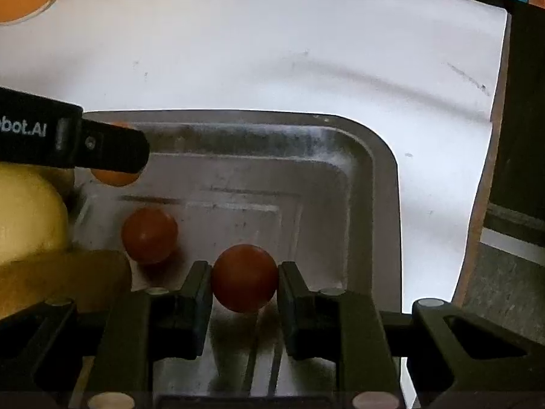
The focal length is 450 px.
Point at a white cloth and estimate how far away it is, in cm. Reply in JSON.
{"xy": [299, 51], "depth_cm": 32.7}
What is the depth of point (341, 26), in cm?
35.3
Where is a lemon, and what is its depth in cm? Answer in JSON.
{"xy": [3, 216], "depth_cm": 16.3}
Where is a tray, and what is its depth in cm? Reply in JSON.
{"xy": [365, 171], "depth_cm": 20.8}
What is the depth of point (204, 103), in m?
0.288
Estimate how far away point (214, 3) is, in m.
0.395
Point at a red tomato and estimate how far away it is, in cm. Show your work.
Location: (243, 278)
Edge pixels: (244, 243), (244, 314)
Apparent size = 314 - 243 = 71 px
Physical size ~ 2.2 cm
Depth = focal length * physical size / apparent size = 450 * 2.2 / 71 = 13.9 cm
